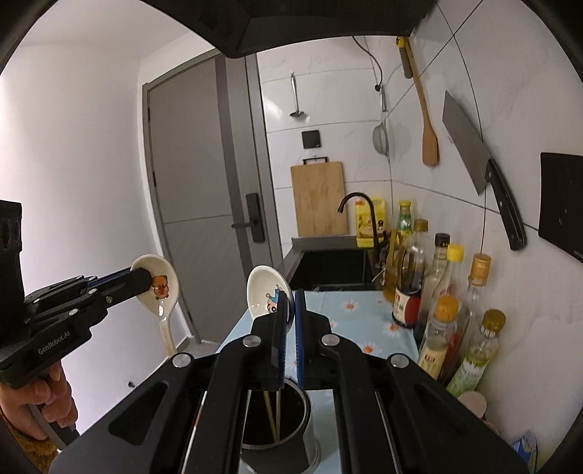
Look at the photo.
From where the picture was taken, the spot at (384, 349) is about 41.9 centimeters away.
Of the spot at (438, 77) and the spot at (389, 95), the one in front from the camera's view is the spot at (438, 77).
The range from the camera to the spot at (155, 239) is 145.3 centimeters.
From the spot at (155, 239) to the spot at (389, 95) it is 169.3 centimeters.
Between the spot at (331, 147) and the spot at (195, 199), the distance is 86.6 centimeters.
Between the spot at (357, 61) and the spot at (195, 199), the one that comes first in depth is the spot at (357, 61).
